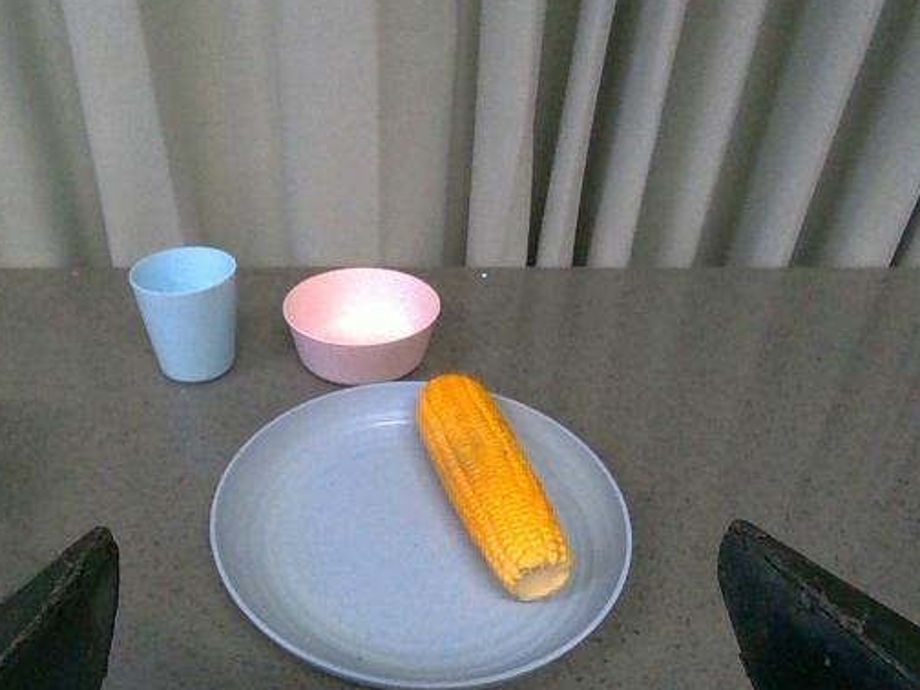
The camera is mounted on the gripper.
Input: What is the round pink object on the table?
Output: The round pink object is a bowl.
Input: How far must I push the gripper forward so the fingertips line up with the light blue cup at (185, 311), in millimetres?
Output: 386 mm
Input: I'm teleoperating. How do I nudge the gripper in its own frame to get to the pale blue plate at (318, 574), in millimetres?
Output: 29 mm to the left, then 216 mm down, then 211 mm forward
Input: right shift needed to reach the corn at (493, 482)? (Y/N)
Output: Y
Input: what sideways move puts the gripper in line with the light blue cup at (185, 311), in millimetres?
Output: 128 mm to the left
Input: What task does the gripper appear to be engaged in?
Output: The gripper appears to be either placing an ear of corn on a plate or preparing to pick it up from there.
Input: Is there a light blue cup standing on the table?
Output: Yes, a light blue cup is standing on the left side of the table.
